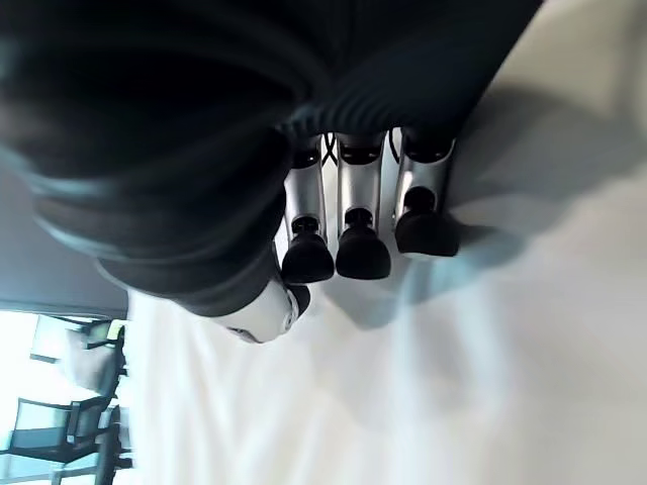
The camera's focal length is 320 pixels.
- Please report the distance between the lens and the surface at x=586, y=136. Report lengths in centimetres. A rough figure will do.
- The surface at x=586, y=136 sits about 11 cm away.
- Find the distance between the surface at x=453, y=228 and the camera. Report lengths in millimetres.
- I'd say 127 mm.
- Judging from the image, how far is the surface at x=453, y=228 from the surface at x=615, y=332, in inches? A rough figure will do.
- That's roughly 2 in.
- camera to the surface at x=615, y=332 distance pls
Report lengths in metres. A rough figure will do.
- About 0.10 m.
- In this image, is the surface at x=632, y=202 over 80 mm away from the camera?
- Yes
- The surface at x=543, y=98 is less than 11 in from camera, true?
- Yes
